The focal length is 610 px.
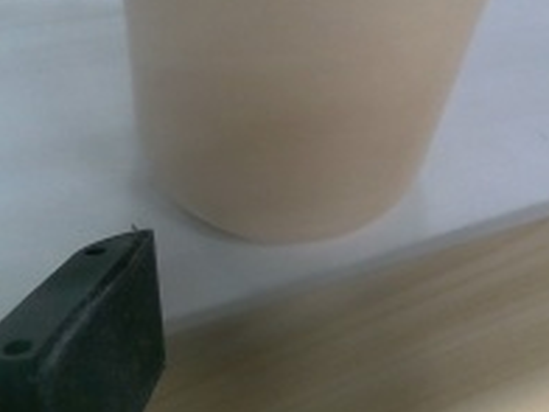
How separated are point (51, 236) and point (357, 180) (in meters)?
0.082

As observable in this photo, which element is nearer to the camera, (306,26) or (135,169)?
(306,26)

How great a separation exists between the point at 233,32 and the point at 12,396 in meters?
0.073

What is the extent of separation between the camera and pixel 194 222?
6.72 inches

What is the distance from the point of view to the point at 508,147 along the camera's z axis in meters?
0.197

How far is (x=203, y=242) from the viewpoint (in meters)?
0.168

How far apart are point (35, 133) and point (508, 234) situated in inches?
5.95

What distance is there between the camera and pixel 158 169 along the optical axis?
17.0 cm

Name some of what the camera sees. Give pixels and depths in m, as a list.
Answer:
- cup [312,46]: 0.112 m

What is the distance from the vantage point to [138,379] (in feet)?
0.297

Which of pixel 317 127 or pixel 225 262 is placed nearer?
pixel 317 127

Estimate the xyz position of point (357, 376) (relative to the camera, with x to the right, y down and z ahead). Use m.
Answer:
(0.023, 0.047, 0.165)

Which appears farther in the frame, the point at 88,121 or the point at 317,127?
the point at 88,121

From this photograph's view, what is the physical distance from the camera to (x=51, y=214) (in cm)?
16.9

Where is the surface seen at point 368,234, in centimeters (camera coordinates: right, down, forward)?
(2.7, 0.8, 17.2)

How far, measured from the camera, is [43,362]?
6.7 cm

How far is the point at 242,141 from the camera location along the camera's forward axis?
0.136m
